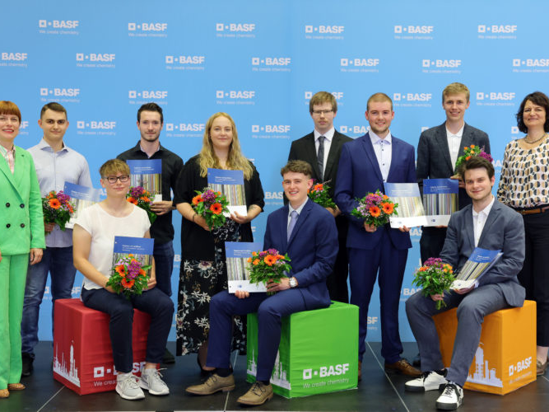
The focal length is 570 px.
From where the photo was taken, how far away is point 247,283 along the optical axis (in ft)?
12.6

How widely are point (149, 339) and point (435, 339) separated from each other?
196cm

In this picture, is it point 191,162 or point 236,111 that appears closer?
point 191,162

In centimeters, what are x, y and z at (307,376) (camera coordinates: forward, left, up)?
(380, -22, -113)

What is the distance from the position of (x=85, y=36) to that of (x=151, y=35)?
66 centimetres

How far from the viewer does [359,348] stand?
14.0ft

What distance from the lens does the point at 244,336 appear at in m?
4.30

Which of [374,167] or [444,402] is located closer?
[444,402]

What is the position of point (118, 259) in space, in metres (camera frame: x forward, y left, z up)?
(3.78, 1.03, -0.35)

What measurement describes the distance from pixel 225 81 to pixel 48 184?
211 centimetres

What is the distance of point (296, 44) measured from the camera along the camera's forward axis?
5.68 m

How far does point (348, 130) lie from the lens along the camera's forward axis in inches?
226

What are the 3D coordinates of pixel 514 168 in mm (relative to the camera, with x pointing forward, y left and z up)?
(4507, -1885, 294)

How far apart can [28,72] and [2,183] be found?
2.32 m

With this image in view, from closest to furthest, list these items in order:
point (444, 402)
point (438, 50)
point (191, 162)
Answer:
point (444, 402) < point (191, 162) < point (438, 50)

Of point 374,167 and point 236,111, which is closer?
point 374,167

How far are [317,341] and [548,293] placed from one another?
1.95 m

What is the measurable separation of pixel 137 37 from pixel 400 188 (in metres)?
3.12

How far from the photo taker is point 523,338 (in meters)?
3.99

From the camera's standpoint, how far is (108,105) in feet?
18.7

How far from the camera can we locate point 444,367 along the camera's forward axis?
409cm

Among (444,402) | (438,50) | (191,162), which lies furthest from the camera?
(438,50)

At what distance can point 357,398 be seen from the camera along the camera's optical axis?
12.5 ft
